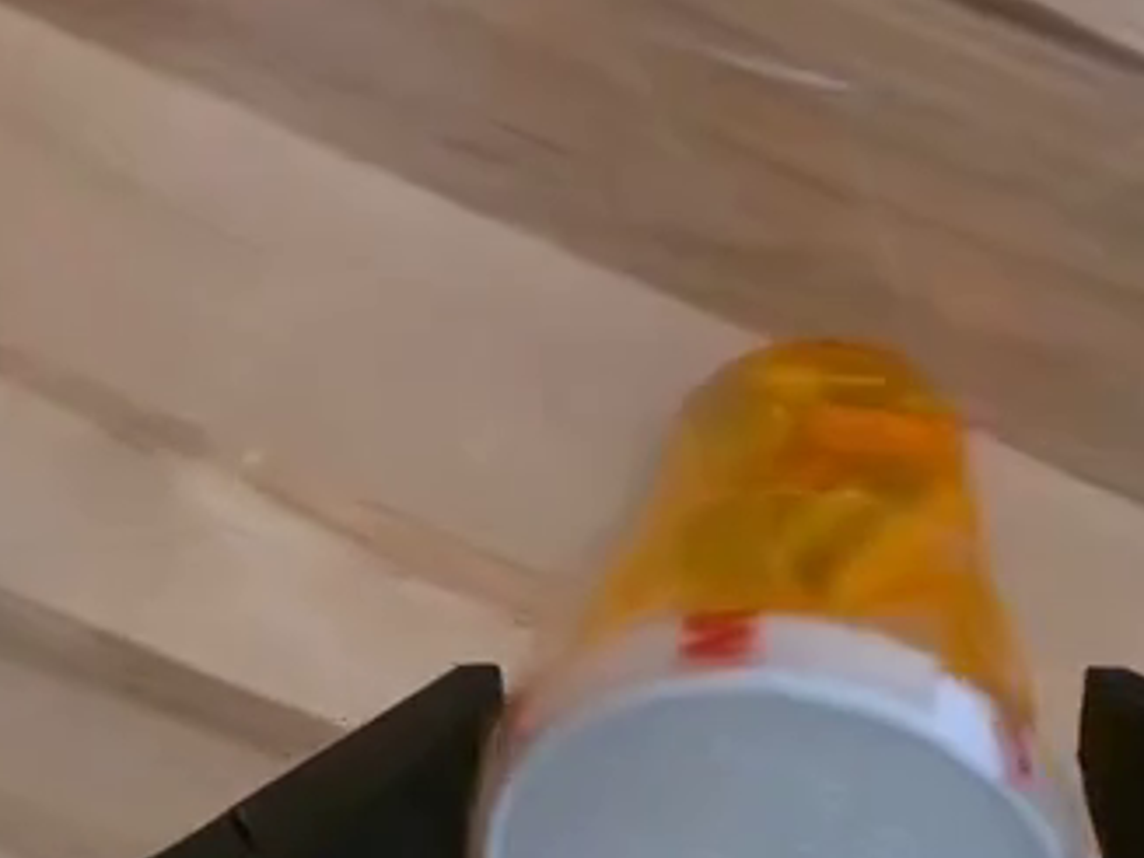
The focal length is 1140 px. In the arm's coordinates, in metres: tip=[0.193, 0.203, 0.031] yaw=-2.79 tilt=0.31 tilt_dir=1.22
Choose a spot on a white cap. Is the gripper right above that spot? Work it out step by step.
White cap: at (778, 842)
Spot straight below the gripper: (809, 707)
Offset right in the image ≈ 0.001 m
Offset up in the image ≈ 0.015 m (measured in the arm's xy plane; from this camera angle, the point appears below the landing spot)
Image right, in the arm's axes = (cos(yaw), sin(yaw)) = (cos(-2.79), sin(-2.79)) = (-0.939, -0.344)
Image up, in the arm's axes = (-sin(yaw), cos(yaw)) = (0.344, -0.939)
Move = offset right * image right + offset up * image up = 0.001 * (-0.939, -0.344) + 0.015 * (0.344, -0.939) = (0.004, -0.014) m
Target = tip + move = (0.193, 0.203) + (0.004, -0.014) = (0.197, 0.189) m
Distance to move = sqrt(0.004^2 + (-0.014)^2) = 0.015 m
Lined up (within 0.02 m)? 0.015 < 0.02, so yes
